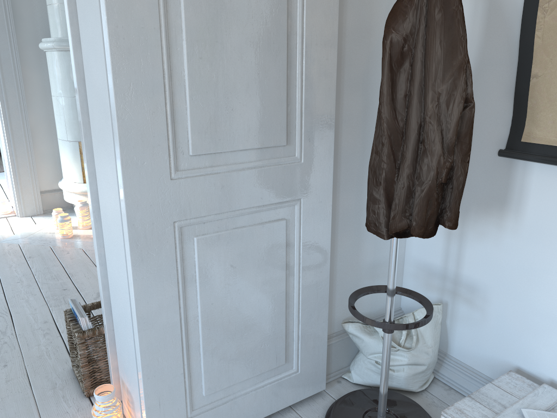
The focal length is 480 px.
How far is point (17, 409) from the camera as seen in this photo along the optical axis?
1.71 meters

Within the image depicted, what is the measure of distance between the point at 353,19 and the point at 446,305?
1.09 metres

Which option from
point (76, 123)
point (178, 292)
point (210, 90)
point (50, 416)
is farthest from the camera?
point (76, 123)

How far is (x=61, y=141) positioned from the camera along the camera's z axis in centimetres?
363

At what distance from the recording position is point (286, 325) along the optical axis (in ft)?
5.24

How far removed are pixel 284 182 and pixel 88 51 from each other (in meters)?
0.63

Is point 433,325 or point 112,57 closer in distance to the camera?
point 112,57

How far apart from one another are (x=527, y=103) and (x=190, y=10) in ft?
3.32

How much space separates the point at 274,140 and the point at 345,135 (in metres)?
0.36

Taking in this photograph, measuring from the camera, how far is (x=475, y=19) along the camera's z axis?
156 cm

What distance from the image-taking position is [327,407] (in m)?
1.72

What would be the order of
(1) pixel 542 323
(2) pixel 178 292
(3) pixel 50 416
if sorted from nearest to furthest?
(2) pixel 178 292
(1) pixel 542 323
(3) pixel 50 416

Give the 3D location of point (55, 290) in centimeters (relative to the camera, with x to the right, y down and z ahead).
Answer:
(-121, 40, 261)

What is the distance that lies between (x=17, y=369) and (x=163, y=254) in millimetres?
1115

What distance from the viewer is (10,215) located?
12.8ft

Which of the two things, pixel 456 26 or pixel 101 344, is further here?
pixel 101 344

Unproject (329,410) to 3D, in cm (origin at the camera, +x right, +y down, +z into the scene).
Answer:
(18, 66, 166)

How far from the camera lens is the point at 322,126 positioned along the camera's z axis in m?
1.46

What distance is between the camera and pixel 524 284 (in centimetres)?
157

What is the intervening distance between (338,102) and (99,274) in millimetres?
957

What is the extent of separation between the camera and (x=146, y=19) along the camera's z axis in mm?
1101

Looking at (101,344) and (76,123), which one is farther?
(76,123)

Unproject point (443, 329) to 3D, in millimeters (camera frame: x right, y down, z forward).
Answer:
(644, 433, 1881)
